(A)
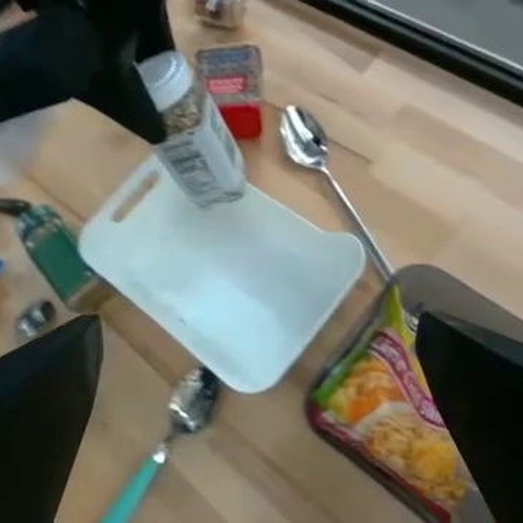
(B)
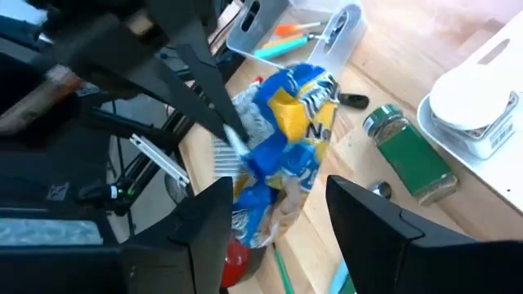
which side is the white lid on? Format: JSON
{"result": "right"}
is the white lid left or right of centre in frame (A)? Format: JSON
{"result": "left"}
